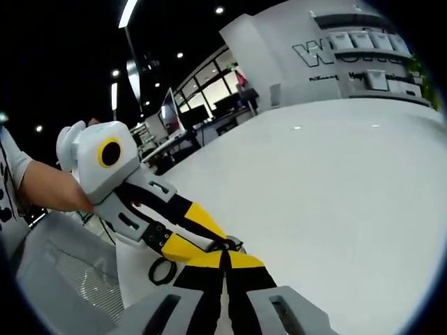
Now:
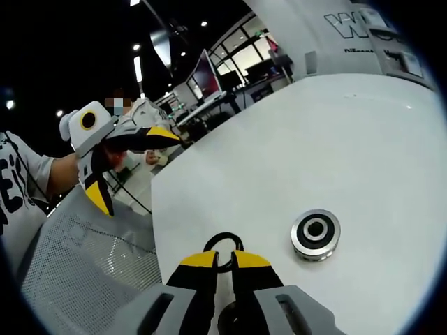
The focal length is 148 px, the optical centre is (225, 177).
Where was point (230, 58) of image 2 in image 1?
[201, 91]
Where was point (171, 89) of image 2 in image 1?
[143, 120]
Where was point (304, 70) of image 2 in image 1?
[269, 102]
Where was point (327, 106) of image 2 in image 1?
[272, 141]
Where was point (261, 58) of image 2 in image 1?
[229, 92]
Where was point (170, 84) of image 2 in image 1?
[142, 115]
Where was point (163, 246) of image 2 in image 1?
[122, 266]
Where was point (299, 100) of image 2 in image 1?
[250, 136]
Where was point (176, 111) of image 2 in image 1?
[146, 143]
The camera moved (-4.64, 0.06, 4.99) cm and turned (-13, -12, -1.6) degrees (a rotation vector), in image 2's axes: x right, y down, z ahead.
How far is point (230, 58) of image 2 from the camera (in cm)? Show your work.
In image 1: (201, 91)
Lens distortion: too large to triangulate
Depth by eye ≈ 293.2 cm
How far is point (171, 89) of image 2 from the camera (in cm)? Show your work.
In image 1: (143, 120)
Lens distortion: too large to triangulate
Depth by eye ≈ 399.7 cm
